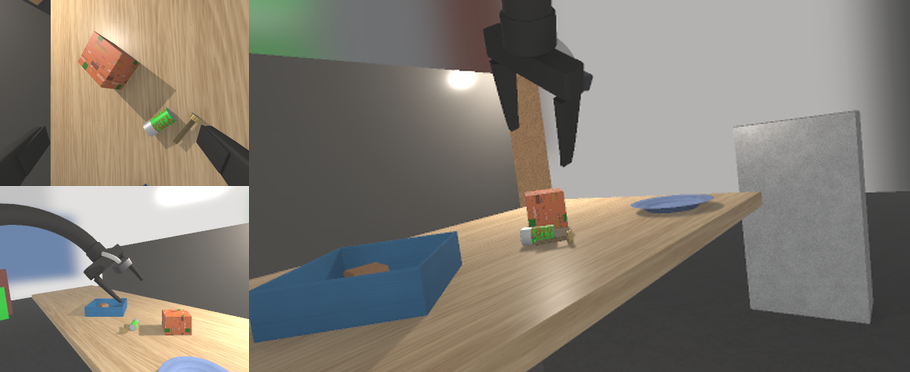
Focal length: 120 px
Question: Does the battery near (159, 122) sit beyond the 110 millimetres mark from the camera? Write 1 for yes and 0 for no.
Answer: 1

Question: Please give distance of the box near (106, 63) from point (186, 70).
Answer: ~130 millimetres.

Question: Less than 300 millimetres from the camera: is that where point (245, 83) is? Write 1 for yes and 0 for no.
Answer: 1

Question: Estimate how far from the lens the box near (106, 63) is.
Answer: ~208 millimetres.

Question: which of point (215, 12) and point (61, 142) does the camera see from farther away
Answer: Point (61, 142).

Question: From the viewpoint of this shot, is the bolt near (188, 126) under 100 millimetres away? Write 1 for yes and 0 for no.
Answer: 0

